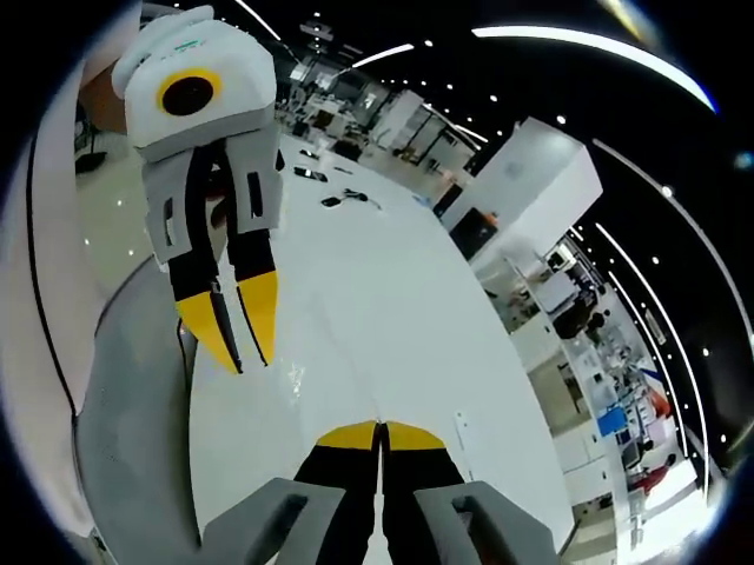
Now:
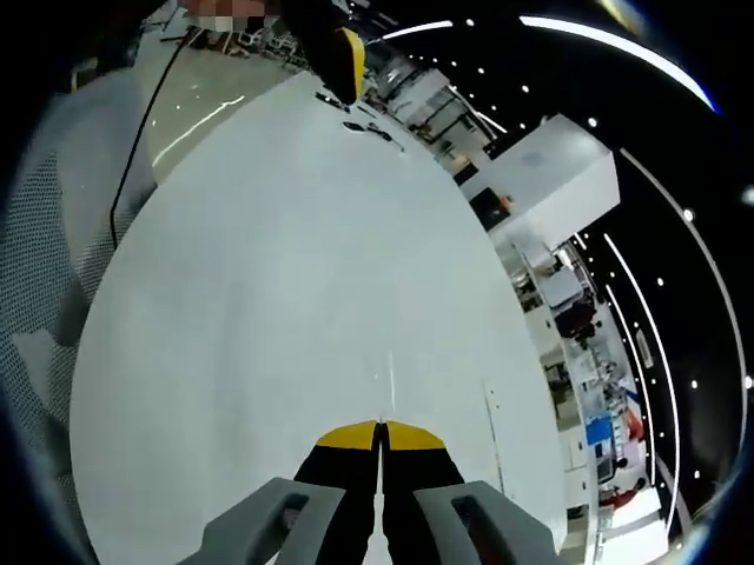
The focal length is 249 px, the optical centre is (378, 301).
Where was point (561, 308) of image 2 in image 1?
[560, 310]
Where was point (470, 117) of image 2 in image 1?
[450, 131]
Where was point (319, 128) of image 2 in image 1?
[302, 217]
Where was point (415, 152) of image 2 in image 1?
[393, 200]
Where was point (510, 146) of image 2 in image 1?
[489, 159]
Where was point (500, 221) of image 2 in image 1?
[488, 239]
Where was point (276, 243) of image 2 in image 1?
[288, 343]
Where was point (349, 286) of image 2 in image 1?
[338, 361]
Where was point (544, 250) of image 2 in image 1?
[535, 258]
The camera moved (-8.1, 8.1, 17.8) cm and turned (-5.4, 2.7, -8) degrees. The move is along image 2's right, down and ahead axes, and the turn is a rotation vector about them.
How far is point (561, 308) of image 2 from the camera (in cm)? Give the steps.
In image 1: (560, 310)
Lens distortion: too large to triangulate
Depth ≈ 197.9 cm
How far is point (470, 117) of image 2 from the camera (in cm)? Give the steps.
In image 1: (450, 131)
Lens distortion: too large to triangulate
Depth ≈ 447.4 cm
